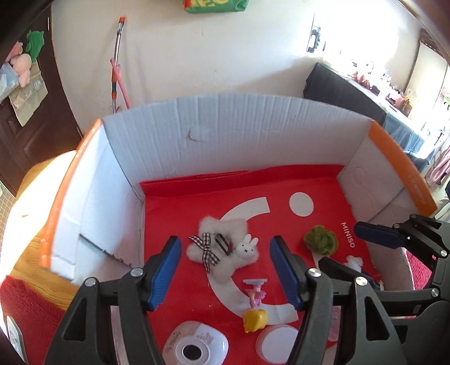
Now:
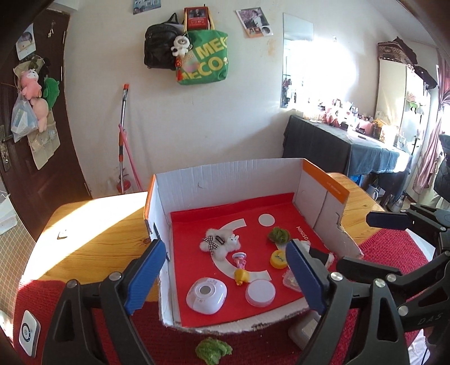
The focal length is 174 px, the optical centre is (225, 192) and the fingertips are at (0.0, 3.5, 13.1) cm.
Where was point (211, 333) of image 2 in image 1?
out of view
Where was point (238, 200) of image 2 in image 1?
[263, 165]
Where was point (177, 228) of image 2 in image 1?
[153, 207]
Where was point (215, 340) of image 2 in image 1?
out of view
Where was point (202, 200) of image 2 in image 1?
[197, 163]
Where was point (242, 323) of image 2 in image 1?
out of view
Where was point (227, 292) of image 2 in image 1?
[229, 347]
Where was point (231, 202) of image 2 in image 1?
[250, 168]
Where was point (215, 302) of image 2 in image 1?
out of view
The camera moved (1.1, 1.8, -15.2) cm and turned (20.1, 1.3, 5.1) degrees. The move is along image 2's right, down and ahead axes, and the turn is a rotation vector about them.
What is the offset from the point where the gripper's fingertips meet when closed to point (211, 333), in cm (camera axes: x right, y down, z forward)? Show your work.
Match in image 1: out of view, so can't triangulate
Estimated depth ≈ 13.2 cm
Right of the camera ≈ -1.4 cm
Down from the camera ≈ 14.4 cm
Offset = (right, down, depth) − fingertips = (-1.4, 14.4, 13.2) − (0.0, 3.5, 13.1) = (-1.4, 10.9, 0.1) cm
Would closing now pinch that exact spot? no
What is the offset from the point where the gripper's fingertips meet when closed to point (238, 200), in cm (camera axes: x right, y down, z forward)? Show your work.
Match in image 1: (263, 165)
Lens distortion: small
With the camera's turn undone = (263, 165) rotated by (-20.1, -1.3, -5.1) degrees = (259, 223)
Parallax in y = 223 − 200 = 23 px
Pixels from centre = 223 − 192 = 31 px
Depth = (focal length × move down − pixels from centre × move ahead) ÷ parallax = (174 × 1.8 − 31 × (-15.2)) ÷ 23 = (313.2 − (-471.2)) ÷ 23 = 784.4 ÷ 23 = 34.1 cm
Right of the camera ≈ 2.7 cm
Down from the camera ≈ 1.5 cm
Offset = (right, down, depth) − fingertips = (2.7, 1.5, 34.1) − (0.0, 3.5, 13.1) = (2.7, -2.0, 21.0) cm
Would closing now pinch that exact spot? no
